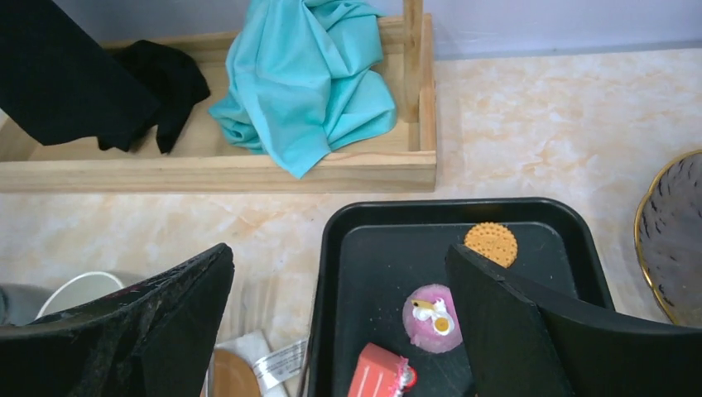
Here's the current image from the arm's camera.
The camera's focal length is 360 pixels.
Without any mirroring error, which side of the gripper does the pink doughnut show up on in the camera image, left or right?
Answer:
right
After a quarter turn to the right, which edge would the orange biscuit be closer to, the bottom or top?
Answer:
bottom
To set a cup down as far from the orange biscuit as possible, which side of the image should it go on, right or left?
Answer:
left
